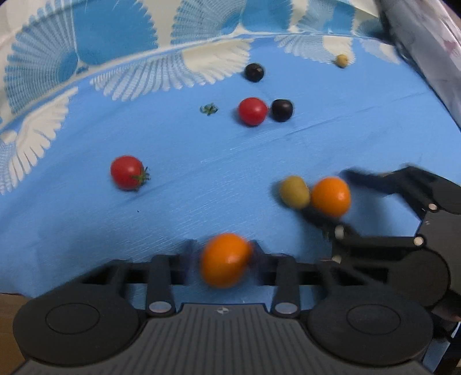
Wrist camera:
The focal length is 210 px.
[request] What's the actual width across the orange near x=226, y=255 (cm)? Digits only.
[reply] 3
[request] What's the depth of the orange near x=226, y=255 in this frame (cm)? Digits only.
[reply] 13
